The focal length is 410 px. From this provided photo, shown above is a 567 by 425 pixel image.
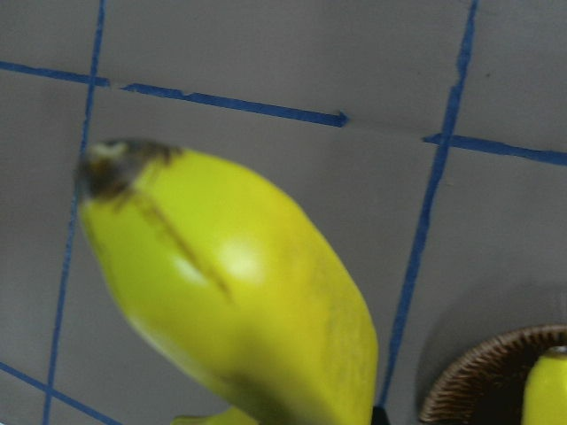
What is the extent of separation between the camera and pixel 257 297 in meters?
0.104

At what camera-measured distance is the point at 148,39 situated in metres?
0.454

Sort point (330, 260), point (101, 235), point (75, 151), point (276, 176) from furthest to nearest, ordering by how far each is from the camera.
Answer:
point (75, 151), point (276, 176), point (330, 260), point (101, 235)

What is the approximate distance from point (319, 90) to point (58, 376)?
0.481 metres

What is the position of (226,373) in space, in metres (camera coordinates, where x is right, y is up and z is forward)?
(-0.015, -0.042, 0.106)

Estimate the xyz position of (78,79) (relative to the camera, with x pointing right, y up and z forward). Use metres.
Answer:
(-0.247, 0.158, 0.490)

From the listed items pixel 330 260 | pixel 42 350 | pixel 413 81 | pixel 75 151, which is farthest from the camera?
pixel 42 350

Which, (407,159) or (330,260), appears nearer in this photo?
(330,260)

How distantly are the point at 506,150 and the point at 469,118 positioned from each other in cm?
4.0

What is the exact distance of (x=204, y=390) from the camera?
0.450 metres

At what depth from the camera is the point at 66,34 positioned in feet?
1.621

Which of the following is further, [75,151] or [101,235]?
[75,151]

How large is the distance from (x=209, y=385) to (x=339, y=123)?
12.31 inches

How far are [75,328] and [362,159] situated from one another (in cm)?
40.8

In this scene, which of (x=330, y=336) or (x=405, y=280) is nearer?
(x=330, y=336)

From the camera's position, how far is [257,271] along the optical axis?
0.106 meters

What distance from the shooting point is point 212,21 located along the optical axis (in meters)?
0.427

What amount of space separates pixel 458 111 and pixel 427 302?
169 mm

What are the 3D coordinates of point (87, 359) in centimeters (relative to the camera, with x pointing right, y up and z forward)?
(-24.5, -18.5, 50.7)

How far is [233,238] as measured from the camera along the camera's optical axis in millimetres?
106

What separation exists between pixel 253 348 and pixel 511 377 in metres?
0.310

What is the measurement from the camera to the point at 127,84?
0.467 meters

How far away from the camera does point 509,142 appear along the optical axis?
0.338 metres
